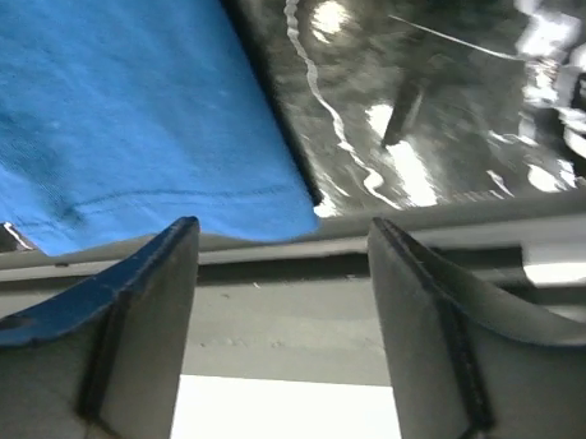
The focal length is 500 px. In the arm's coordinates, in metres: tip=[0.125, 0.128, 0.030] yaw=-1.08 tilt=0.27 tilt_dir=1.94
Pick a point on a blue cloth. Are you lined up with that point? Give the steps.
Blue cloth: pixel (69, 95)
Spot straight below the gripper: (300, 176)
Offset right in the image ≈ -0.075 m
Offset up in the image ≈ 0.022 m
Image right, in the arm's axes = (cos(yaw), sin(yaw)) = (cos(-1.08), sin(-1.08)) = (0.471, -0.882)
Image up, in the arm's axes = (-sin(yaw), cos(yaw)) = (0.882, 0.471)
Move = offset right × image right + offset up × image up = -0.075 × (0.471, -0.882) + 0.022 × (0.882, 0.471) = (-0.016, 0.077) m
Target = tip + move = (0.125, 0.128) + (-0.016, 0.077) = (0.109, 0.205) m
Distance to move = √((-0.016)² + 0.077²) = 0.079 m
Lined up (within 0.02 m)? 0.079 ≥ 0.02, so no
